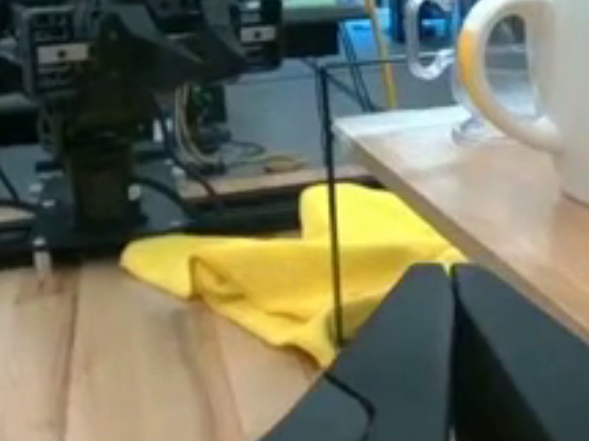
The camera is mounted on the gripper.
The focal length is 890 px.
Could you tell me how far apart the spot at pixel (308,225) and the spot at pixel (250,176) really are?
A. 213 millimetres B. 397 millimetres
A
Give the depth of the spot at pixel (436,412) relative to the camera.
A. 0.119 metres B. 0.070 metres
B
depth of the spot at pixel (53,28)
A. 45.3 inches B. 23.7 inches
B
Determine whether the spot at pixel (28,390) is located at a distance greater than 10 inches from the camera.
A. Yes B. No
A
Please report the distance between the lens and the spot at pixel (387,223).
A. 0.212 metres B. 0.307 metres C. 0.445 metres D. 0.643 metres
D
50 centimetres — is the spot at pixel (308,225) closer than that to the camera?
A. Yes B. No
B
